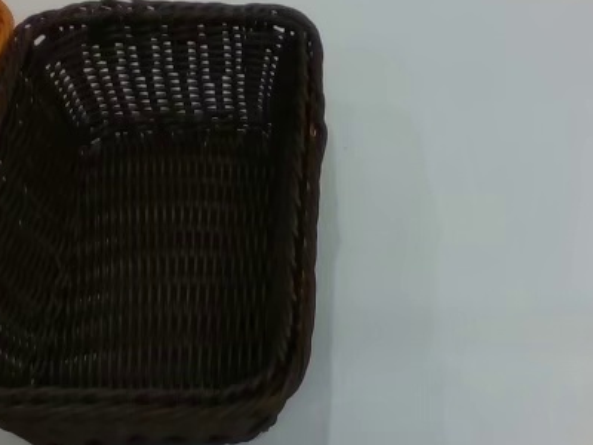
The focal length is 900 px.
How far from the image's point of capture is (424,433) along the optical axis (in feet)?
1.641

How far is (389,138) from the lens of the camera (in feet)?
2.107

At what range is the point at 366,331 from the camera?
54.3cm

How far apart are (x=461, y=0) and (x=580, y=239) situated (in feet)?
0.809

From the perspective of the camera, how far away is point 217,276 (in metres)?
0.573

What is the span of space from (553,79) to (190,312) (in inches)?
12.84

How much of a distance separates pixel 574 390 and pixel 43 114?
381mm

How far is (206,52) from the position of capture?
623mm

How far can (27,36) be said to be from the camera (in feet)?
1.962

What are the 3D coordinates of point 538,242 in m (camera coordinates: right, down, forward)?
(0.157, 0.013, 0.583)

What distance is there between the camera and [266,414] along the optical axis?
433mm

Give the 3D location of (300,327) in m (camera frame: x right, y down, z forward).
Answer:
(0.002, 0.051, 0.432)

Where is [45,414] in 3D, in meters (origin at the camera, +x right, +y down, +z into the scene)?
(-0.116, 0.089, 0.415)

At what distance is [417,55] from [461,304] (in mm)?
227

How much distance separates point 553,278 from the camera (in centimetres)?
56.5

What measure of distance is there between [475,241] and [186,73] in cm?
23.0

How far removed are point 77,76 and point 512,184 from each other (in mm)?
307

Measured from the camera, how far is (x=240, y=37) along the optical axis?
0.611 m
